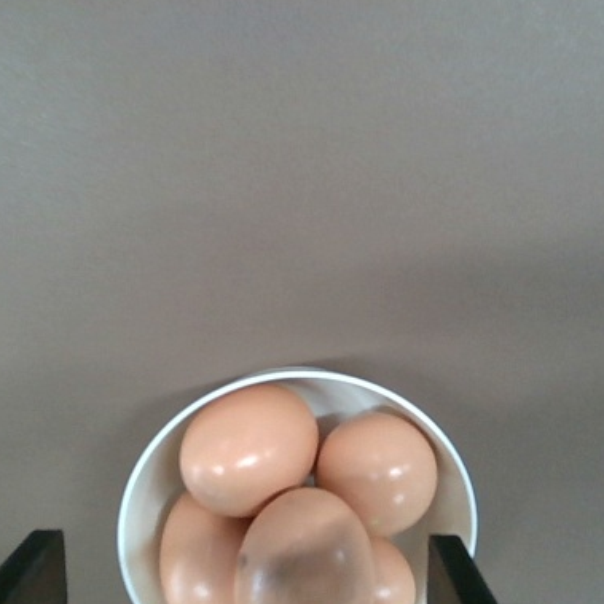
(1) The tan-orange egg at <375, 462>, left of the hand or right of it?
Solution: right
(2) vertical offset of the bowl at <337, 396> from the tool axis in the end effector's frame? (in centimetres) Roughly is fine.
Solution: up by 3 centimetres
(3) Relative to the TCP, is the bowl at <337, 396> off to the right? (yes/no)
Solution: yes
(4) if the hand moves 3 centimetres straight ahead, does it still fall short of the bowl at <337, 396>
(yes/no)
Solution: yes
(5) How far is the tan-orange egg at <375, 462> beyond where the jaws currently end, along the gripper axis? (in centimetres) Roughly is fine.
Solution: 4 centimetres
